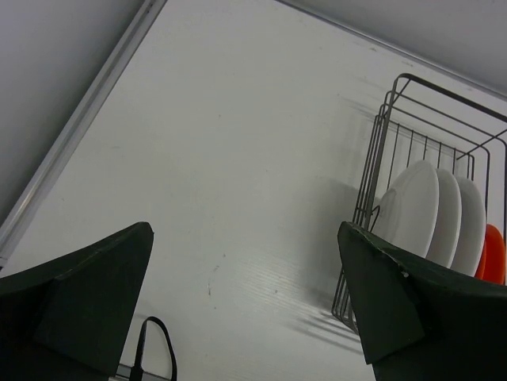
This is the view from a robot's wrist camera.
Prompt: Should you shift left or right to be lined up with the round white plate @ (409,205)? Answer in JSON.
Response: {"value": "right"}

Prompt: How far away from the viewer does the orange plate @ (493,274) sit? Give it in millimeters. Answer in JSON.
Response: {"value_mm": 378}

Prompt: Please report the left/right offset of the orange plate @ (493,274) from the gripper. Give it in millimeters. Answer in JSON. Count right as positive.
Response: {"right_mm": 300}

Prompt: How far ahead along the tool axis is the round white plate @ (409,205) from the TCP? Give it in millimeters. Answer in JSON.
Response: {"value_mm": 128}

